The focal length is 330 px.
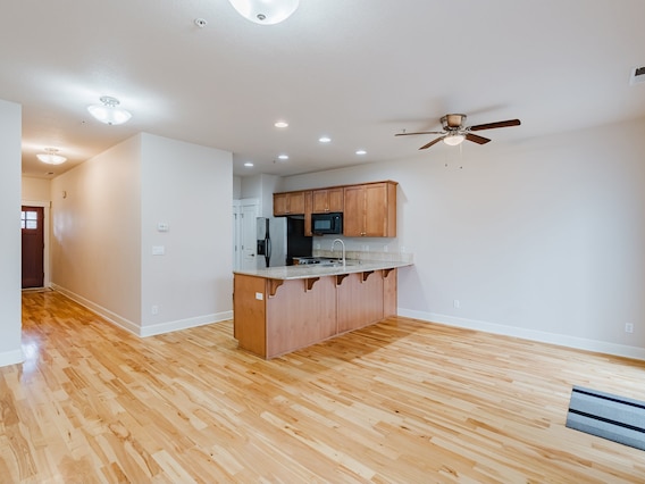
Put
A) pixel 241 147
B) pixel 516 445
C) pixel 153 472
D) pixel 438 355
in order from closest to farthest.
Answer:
pixel 153 472, pixel 516 445, pixel 438 355, pixel 241 147

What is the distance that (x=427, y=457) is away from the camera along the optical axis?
217cm

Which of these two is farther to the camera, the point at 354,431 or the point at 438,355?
the point at 438,355

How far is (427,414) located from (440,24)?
2845 millimetres

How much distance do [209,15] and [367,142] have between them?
127 inches

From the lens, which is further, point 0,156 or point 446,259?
point 446,259

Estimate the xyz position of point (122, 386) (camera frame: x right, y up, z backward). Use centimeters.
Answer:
(-186, -134, -301)

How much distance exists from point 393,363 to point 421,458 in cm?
164

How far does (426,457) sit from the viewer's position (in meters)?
2.17

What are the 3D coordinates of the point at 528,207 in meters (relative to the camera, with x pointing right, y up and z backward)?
(2.89, 0.49, -4.83)

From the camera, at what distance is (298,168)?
272 inches

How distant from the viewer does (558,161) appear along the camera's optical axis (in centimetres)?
460

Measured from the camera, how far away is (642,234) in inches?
162

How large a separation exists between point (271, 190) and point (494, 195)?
179 inches

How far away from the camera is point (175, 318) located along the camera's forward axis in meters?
4.84

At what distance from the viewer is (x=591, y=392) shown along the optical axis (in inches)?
125

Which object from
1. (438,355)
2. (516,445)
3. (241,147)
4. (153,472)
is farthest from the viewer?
(241,147)

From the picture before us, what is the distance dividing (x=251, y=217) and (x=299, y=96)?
4.48 metres

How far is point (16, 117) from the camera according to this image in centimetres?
346

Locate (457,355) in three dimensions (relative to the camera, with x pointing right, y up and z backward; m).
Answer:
(1.61, -1.36, -4.09)

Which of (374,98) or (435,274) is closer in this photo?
(374,98)

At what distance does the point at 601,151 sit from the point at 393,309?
3648 millimetres

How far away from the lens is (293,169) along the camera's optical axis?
23.1ft
